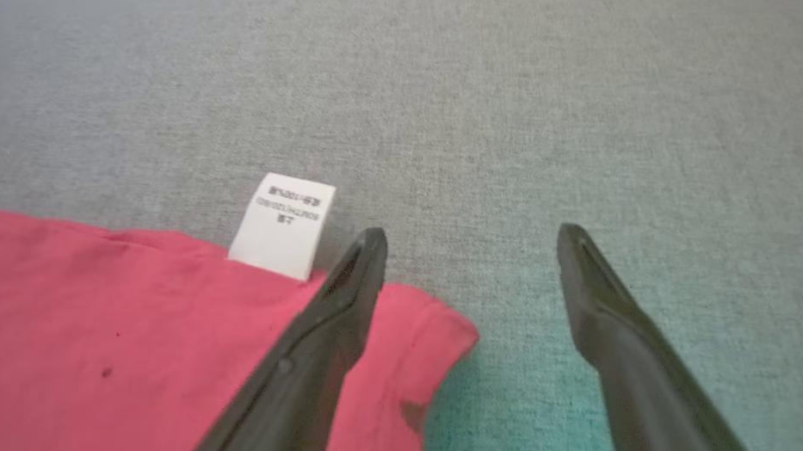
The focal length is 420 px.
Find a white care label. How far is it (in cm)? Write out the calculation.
Location: (283, 225)
Edge pixels: (267, 269), (295, 178)
Apparent span = √((295 - 267)² + (269 - 178)²) = 95 px
Actual span ≈ 3.1 cm
Depth = focal length · actual span / apparent span = 420 · 3.1 / 95 = 13.7 cm
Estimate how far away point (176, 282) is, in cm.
13.7
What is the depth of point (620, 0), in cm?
21.9
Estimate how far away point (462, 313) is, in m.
0.138
